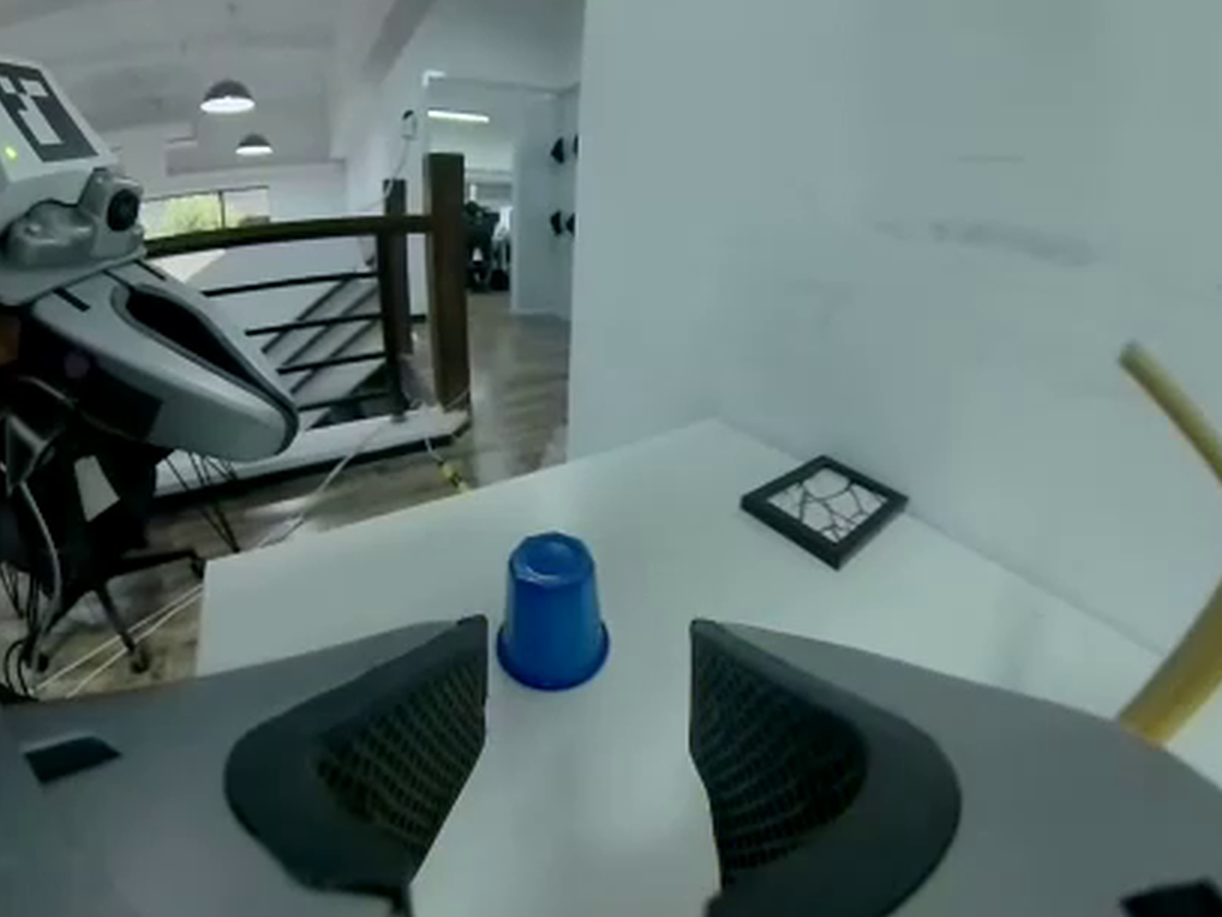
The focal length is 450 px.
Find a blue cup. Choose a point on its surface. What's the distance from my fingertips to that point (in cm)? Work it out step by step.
Where the fingertips would meet: at (562, 618), depth ~ 10.7 cm
Blue cup: at (552, 612), depth ~ 23.7 cm
Ahead = object depth - fingertip depth = 23.7 - 10.7 = 13.0 cm
Right of the fingertips ~ -1.4 cm
Down from the fingertips ~ 6.2 cm
Total distance = sqrt(ahead**2 + right**2 + down**2) = sqrt(13.0**2 + (-1.4)**2 + 6.2**2) = 14.5 cm
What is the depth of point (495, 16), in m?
3.272
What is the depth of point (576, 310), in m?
0.890
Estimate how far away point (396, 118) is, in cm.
346.1
